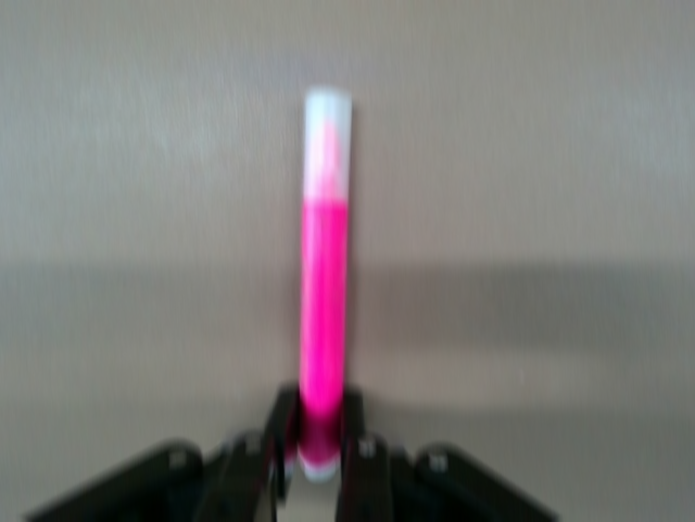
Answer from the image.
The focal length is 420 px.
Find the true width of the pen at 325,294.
1.5 centimeters
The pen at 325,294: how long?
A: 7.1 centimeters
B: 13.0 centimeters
B
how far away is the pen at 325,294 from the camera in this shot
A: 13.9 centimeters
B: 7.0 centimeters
A
